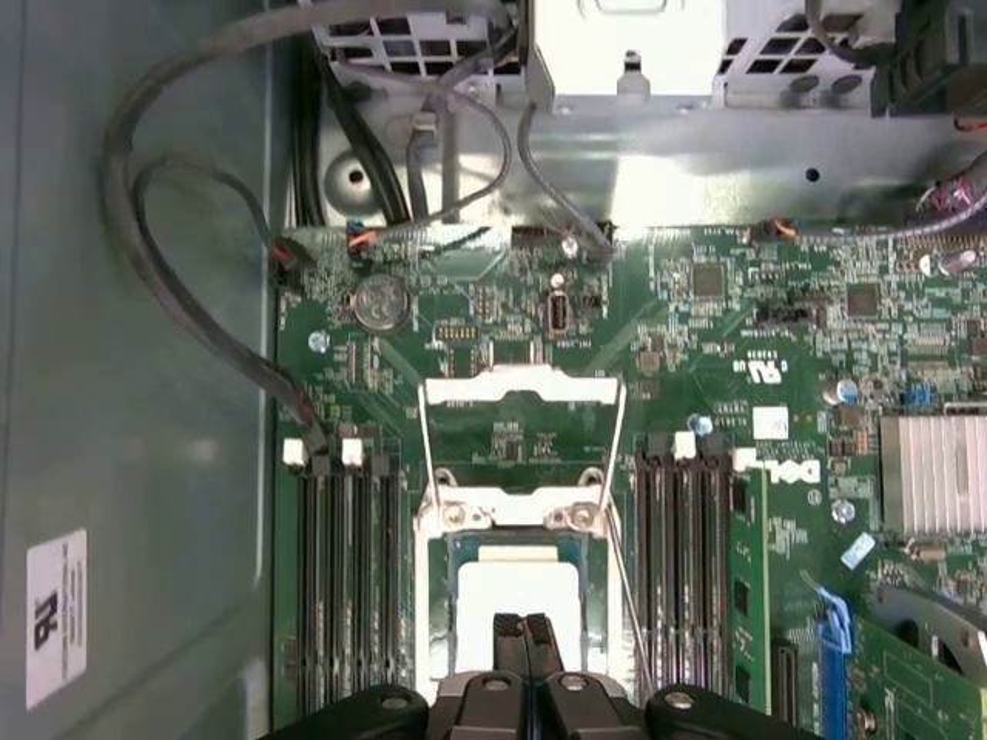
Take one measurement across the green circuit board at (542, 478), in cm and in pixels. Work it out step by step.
Actual size ≈ 22.4 cm
Opposite edges: (276, 475), (879, 482)
Size in the image = √((879 - 276)² + (482 - 475)²) = 603 px
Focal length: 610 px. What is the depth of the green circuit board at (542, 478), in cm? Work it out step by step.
Distance = focal length · actual size / size in the image = 610 · 22.4 / 603 = 22.7 cm
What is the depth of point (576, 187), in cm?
24.5
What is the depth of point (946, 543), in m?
0.221
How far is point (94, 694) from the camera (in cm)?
13.0
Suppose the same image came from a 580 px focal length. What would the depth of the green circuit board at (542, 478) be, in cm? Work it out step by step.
Distance = focal length · actual size / size in the image = 580 · 22.4 / 603 = 21.5 cm
